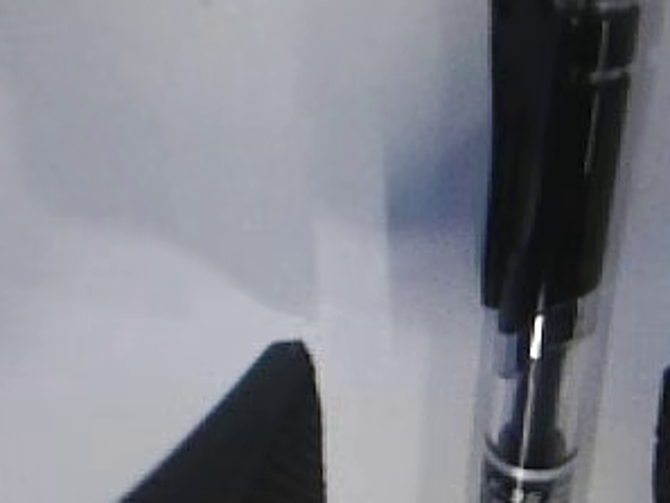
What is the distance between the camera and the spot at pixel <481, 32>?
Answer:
121 mm
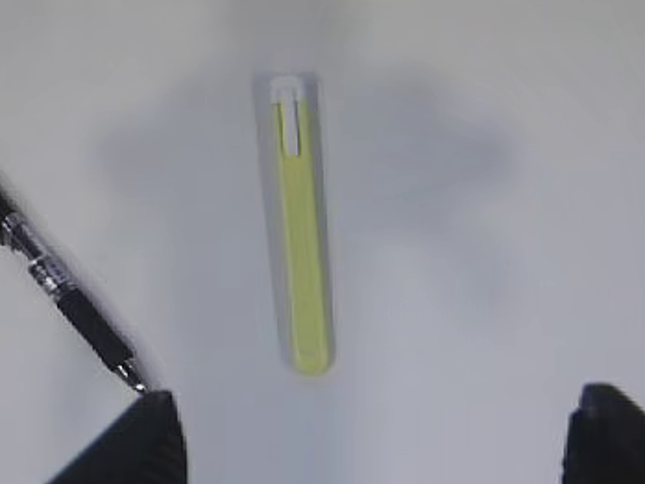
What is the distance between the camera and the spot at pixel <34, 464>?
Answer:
393 mm
